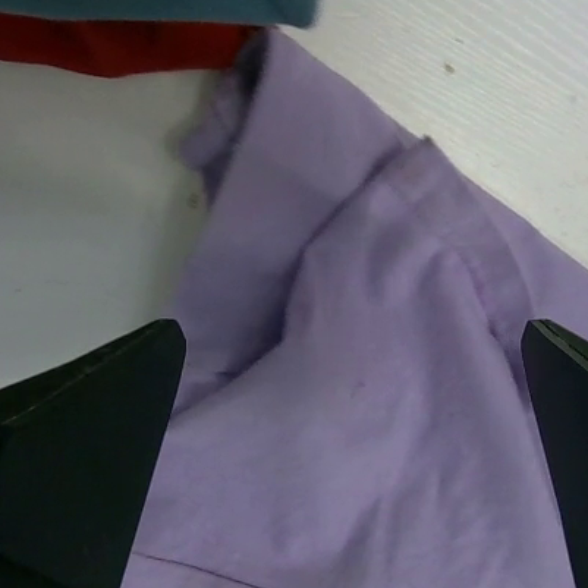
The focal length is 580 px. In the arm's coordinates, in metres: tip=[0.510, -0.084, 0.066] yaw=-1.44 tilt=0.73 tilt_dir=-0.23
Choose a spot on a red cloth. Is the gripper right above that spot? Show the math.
Red cloth: at (110, 49)
Going straight down, the gripper lands at: (310, 285)
Gap right in the picture ≈ -0.057 m
Gap up in the picture ≈ 0.075 m
Picture right, in the arm's axes = (cos(yaw), sin(yaw)) = (cos(-1.44), sin(-1.44)) = (0.130, -0.991)
Picture up, in the arm's axes = (-sin(yaw), cos(yaw)) = (0.991, 0.130)
Move = gap right · picture right + gap up · picture up = -0.057 · (0.130, -0.991) + 0.075 · (0.991, 0.130) = (0.067, 0.066) m
Target = tip + move = (0.510, -0.084) + (0.067, 0.066) = (0.577, -0.018) m
Length of the move = √(0.067² + 0.066²) = 0.094 m
Lined up (within 0.02 m)? 0.094 ≥ 0.02, so no
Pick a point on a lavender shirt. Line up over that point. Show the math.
Lavender shirt: at (351, 465)
Going straight down, the gripper lands at: (310, 285)
Gap right in the picture ≈ 0.015 m
Gap up in the picture ≈ -0.077 m
Picture right, in the arm's axes = (cos(yaw), sin(yaw)) = (cos(-1.44), sin(-1.44)) = (0.130, -0.991)
Picture up, in the arm's axes = (-sin(yaw), cos(yaw)) = (0.991, 0.130)
Move = gap right · picture right + gap up · picture up = 0.015 · (0.130, -0.991) + (-0.077) · (0.991, 0.130) = (-0.074, -0.025) m
Target = tip + move = (0.510, -0.084) + (-0.074, -0.025) = (0.436, -0.109) m
Length of the move = √((-0.074)² + (-0.025)²) = 0.078 m
Already lined up (within 0.02 m)? 0.078 ≥ 0.02, so no
